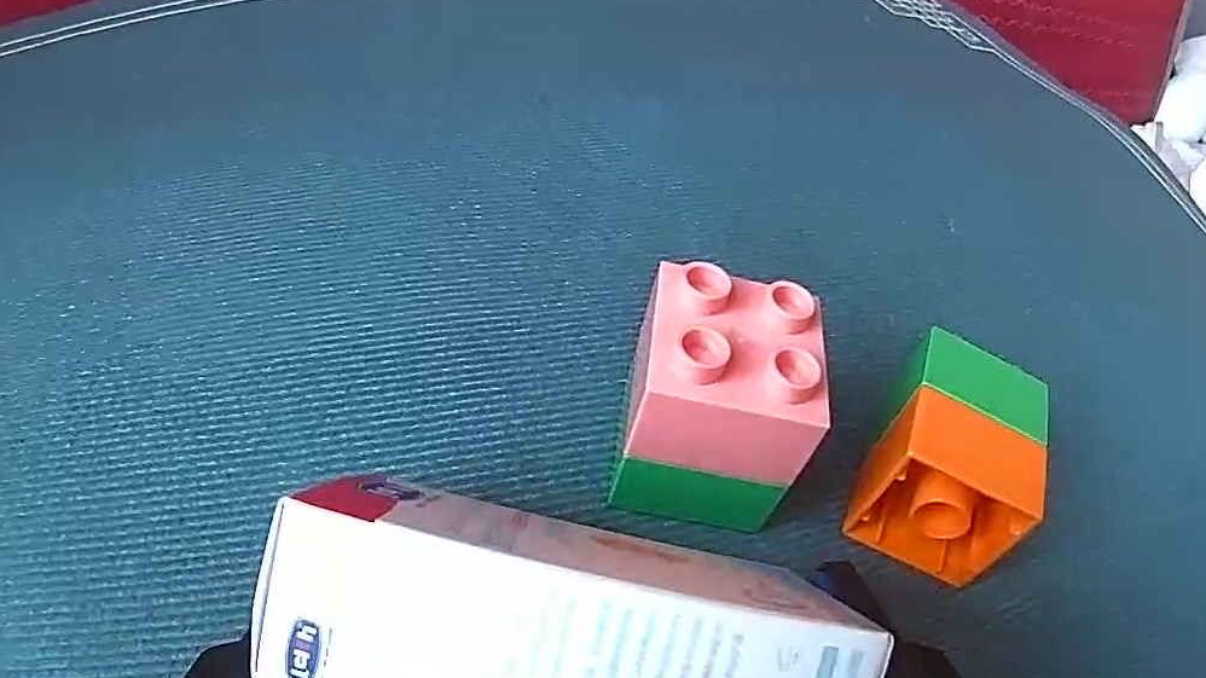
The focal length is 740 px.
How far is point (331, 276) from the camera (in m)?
0.18
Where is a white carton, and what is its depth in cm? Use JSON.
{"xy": [473, 625], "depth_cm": 7.7}
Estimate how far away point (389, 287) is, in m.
0.18
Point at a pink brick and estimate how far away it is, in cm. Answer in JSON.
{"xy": [729, 374], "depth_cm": 12.0}
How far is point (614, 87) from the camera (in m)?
0.27
